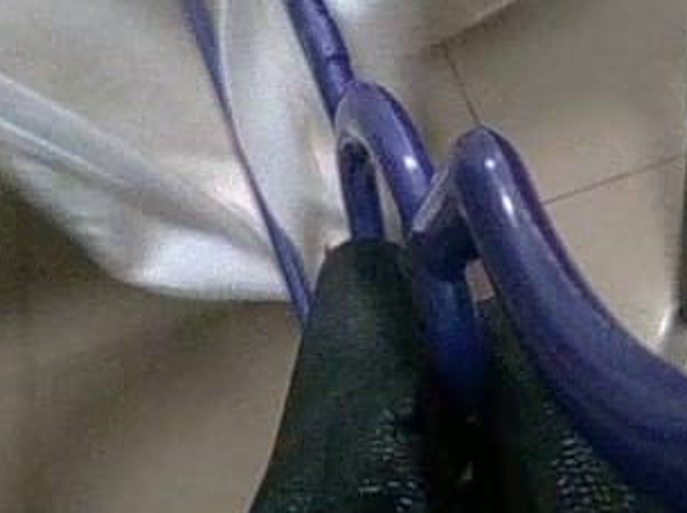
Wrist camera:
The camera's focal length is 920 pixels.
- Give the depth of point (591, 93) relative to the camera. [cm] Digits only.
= 94.2
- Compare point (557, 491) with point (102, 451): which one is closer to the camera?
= point (557, 491)
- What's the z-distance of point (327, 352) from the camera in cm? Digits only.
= 7.3
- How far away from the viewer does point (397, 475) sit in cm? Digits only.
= 6.1
